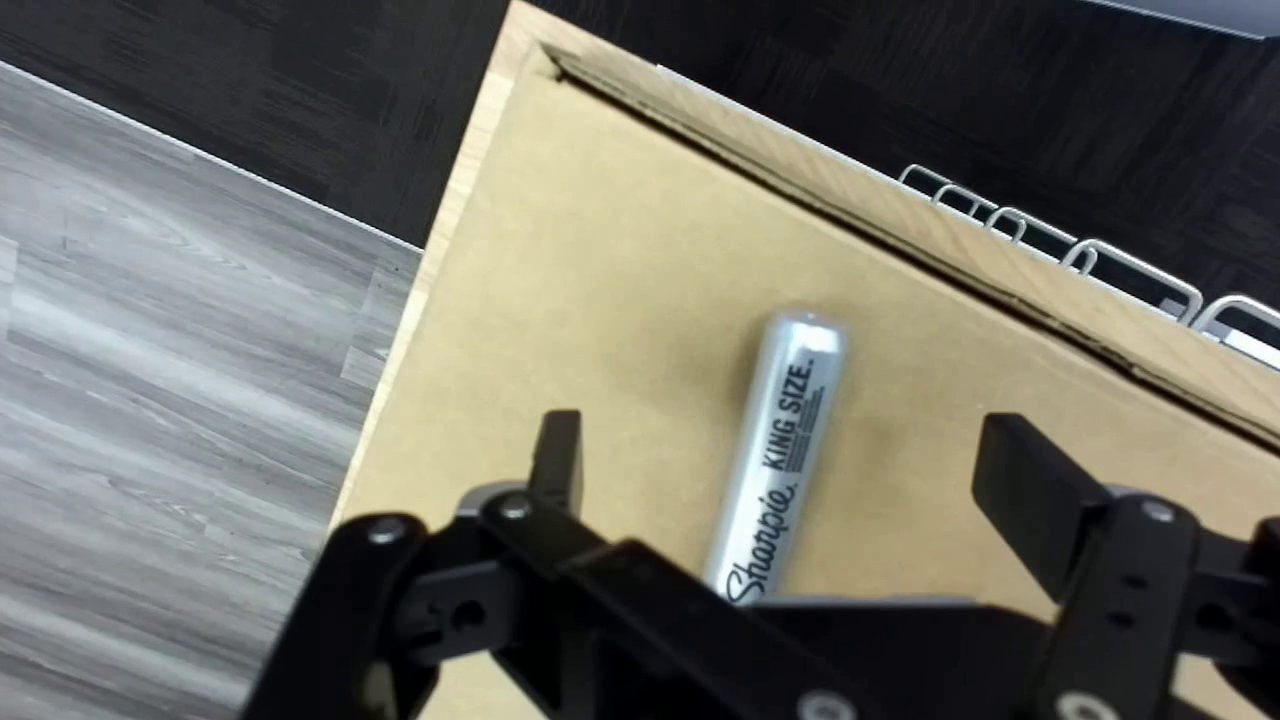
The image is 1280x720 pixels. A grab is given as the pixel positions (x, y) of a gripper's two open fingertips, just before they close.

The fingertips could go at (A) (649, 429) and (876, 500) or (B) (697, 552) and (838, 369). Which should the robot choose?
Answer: A

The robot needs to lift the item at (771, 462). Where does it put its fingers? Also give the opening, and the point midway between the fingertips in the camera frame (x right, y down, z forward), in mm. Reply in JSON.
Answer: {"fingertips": [[692, 433], [849, 463]], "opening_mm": 43, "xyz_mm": [34, 23, 197]}

